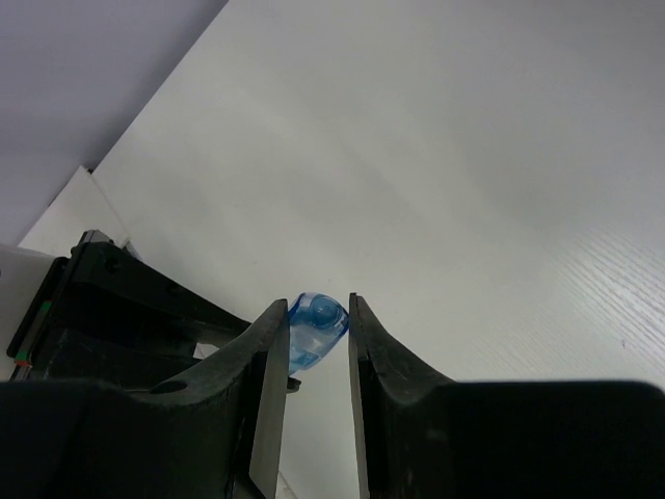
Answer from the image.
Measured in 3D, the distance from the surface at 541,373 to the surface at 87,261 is 37.3 cm.
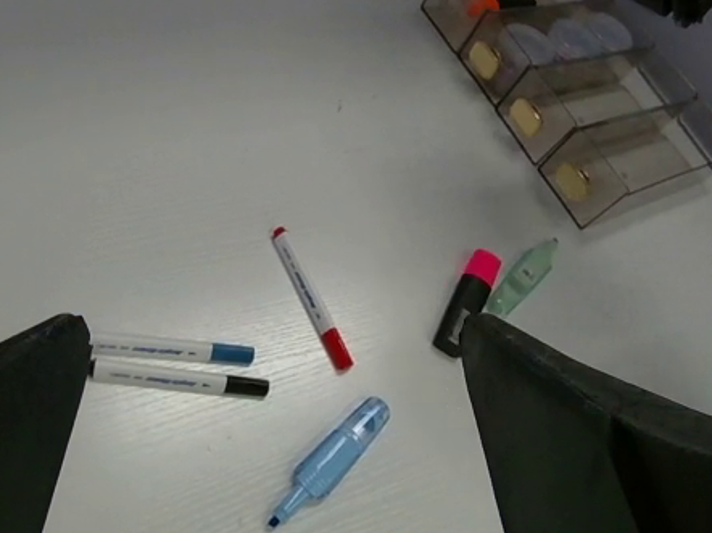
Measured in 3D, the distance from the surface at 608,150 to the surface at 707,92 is 21.5 cm.
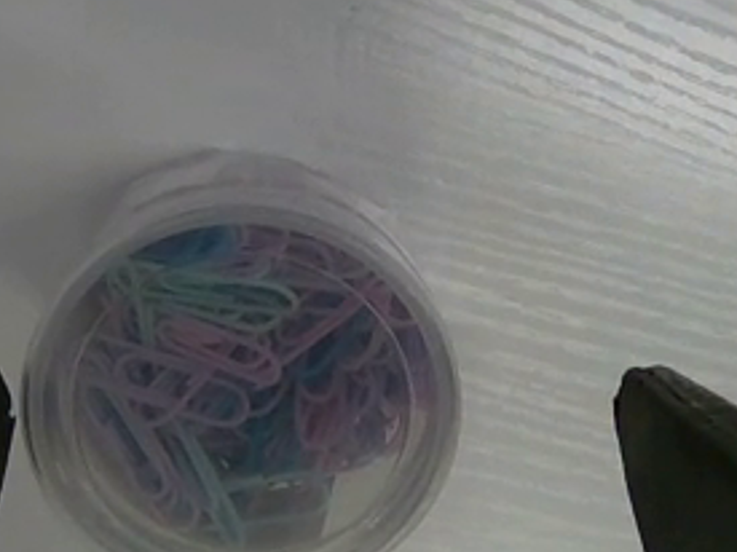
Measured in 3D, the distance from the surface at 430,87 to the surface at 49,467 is 9.1 cm.
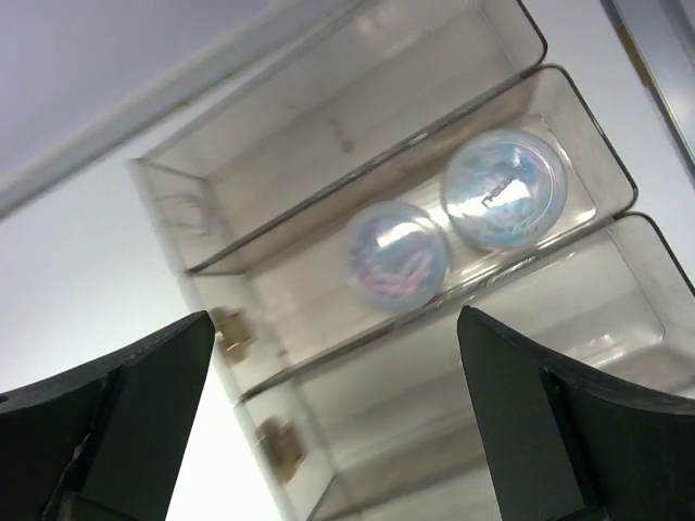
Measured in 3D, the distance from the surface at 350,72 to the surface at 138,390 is 24.1 cm.
